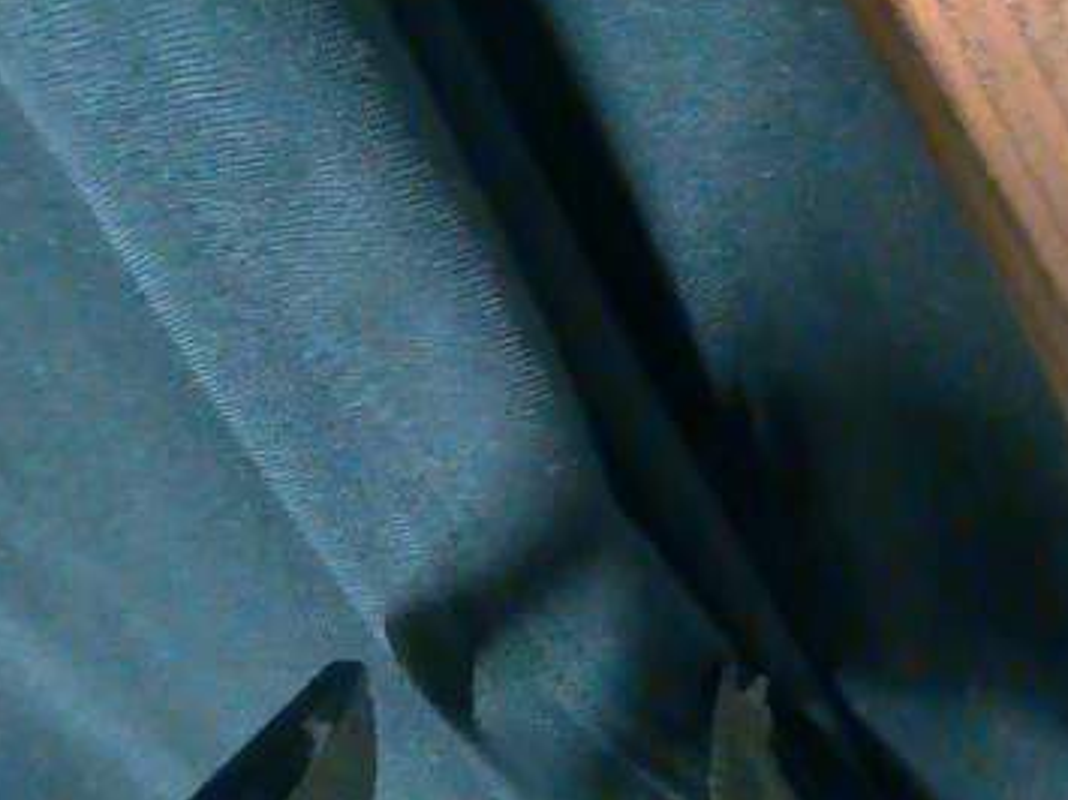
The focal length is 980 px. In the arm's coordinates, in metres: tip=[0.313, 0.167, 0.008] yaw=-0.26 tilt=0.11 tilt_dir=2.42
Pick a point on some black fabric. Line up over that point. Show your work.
Black fabric: at (224, 329)
Spot straight below the gripper: (549, 694)
Error right in the picture ≈ -0.033 m
Error up in the picture ≈ 0.038 m
Picture right, in the arm's axes = (cos(yaw), sin(yaw)) = (cos(-0.26), sin(-0.26)) = (0.966, -0.257)
Picture up, in the arm's axes = (-sin(yaw), cos(yaw)) = (0.257, 0.966)
Move = error right * picture right + error up * picture up = -0.033 * (0.966, -0.257) + 0.038 * (0.257, 0.966) = (-0.022, 0.045) m
Goal = tip + move = (0.313, 0.167) + (-0.022, 0.045) = (0.291, 0.212) m
Distance to move = sqrt((-0.022)^2 + 0.045^2) = 0.050 m
Lined up to begin with (within 0.02 m)? 0.050 >= 0.02, so no
